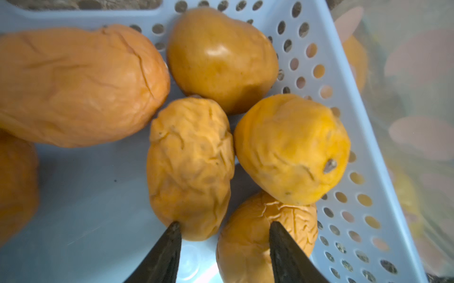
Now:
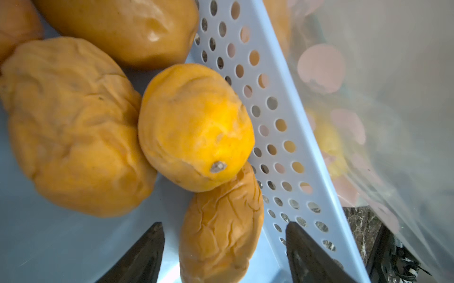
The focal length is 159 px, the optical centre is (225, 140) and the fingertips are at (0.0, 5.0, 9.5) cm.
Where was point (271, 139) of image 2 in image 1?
[342, 187]
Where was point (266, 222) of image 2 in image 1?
[319, 259]
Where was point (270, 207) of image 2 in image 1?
[329, 250]
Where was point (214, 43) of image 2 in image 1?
[282, 76]
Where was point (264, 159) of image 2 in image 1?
[329, 202]
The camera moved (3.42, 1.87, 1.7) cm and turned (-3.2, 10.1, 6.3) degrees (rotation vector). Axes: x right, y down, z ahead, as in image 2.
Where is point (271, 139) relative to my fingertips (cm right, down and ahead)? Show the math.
Same point in image 1: (342, 187)
Lens distortion: small
With the camera's turn undone = (342, 187) rotated by (3.2, -10.1, -6.3) degrees = (306, 163)
Parallax in x = 306 − 271 = 35 px
Pixels from centre = 306 − 225 = 81 px
Depth = (focal length × move right − pixels from centre × move ahead) ÷ parallax = (159 × 3.42 − 81 × 1.7) ÷ 35 = (543.78 − 137.7) ÷ 35 = 406.08 ÷ 35 = 11.6 cm
Right of the camera = (x − centre x) × depth ÷ focal length = (271 − 225) × 11.6 ÷ 159 = 3.4 cm
Down from the camera = (y − centre y) × depth ÷ focal length = (139 − 140) × 11.6 ÷ 159 = -0.1 cm
From the fingertips = (right, down, depth) − fingertips = (3.4, -0.1, 11.6) − (0.0, 5.0, 9.5) = (3.4, -5.1, 2.1) cm
Would closing now pinch that exact spot? no
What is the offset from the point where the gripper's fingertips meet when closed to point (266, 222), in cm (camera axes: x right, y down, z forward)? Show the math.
Same point in image 1: (319, 259)
Lens distortion: small
With the camera's turn undone = (319, 259) rotated by (3.2, -10.1, -6.3) degrees = (292, 228)
Parallax in x = 292 − 266 = 26 px
Pixels from centre = 292 − 225 = 67 px
Depth = (focal length × move right − pixels from centre × move ahead) ÷ parallax = (159 × 3.42 − 67 × 1.7) ÷ 26 = (543.78 − 113.9) ÷ 26 = 429.88 ÷ 26 = 16.5 cm
Right of the camera ≈ 4.3 cm
Down from the camera ≈ 7.9 cm
From the fingertips = (right, down, depth) − fingertips = (4.3, 7.9, 16.5) − (0.0, 5.0, 9.5) = (4.3, 2.9, 7.0) cm
Would closing now pinch that exact spot? no
